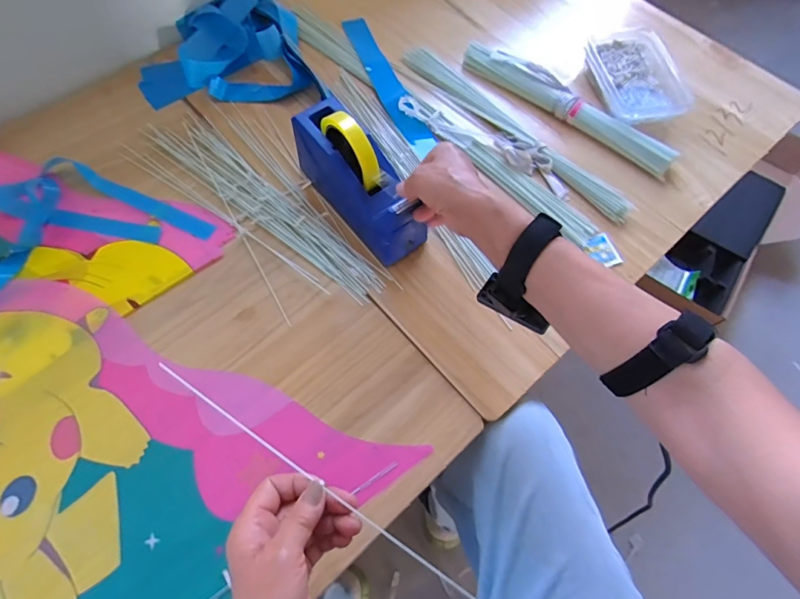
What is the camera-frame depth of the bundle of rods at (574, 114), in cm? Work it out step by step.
Edge pixels: (468, 46), (673, 164)
Actual size parallel to the image plane ~ 36.3 cm
Apparent size = sqrt((673 - 468)**2 + (164 - 46)**2) = 237 px
Focal length ~ 430 px
Depth = focal length * actual size / apparent size = 430 * 36.3 / 237 = 65.9 cm
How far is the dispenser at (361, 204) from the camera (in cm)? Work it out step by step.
Edge pixels: (304, 110), (408, 255)
Actual size parallel to the image plane ~ 21.9 cm
Apparent size = sqrt((408 - 304)**2 + (255 - 110)**2) = 178 px
Depth = focal length * actual size / apparent size = 430 * 21.9 / 178 = 52.9 cm
